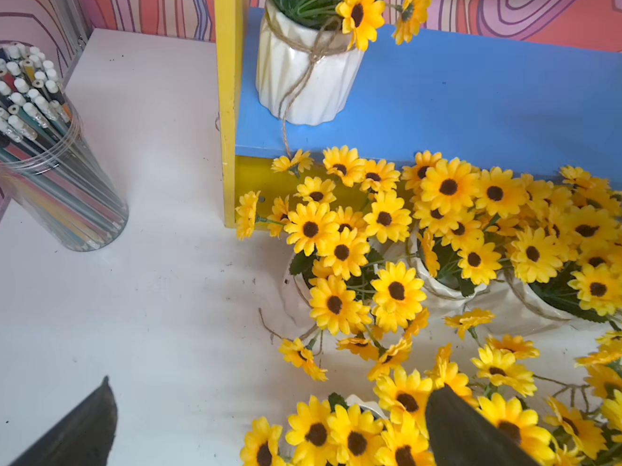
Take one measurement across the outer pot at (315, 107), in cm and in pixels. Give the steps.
Real span: about 8.2 cm
Edges: (258, 53), (351, 88)
Span in pixels = sqrt((351 - 258)^2 + (88 - 53)^2) = 99 px
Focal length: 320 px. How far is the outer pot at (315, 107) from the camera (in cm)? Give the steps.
Distance from the camera = focal length * real span / span in pixels = 320 * 8.2 / 99 = 26.5 cm
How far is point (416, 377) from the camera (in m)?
0.185
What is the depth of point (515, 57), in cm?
36.9
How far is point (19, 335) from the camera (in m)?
0.320
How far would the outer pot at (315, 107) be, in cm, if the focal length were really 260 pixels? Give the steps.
Distance from the camera = focal length * real span / span in pixels = 260 * 8.2 / 99 = 21.5 cm
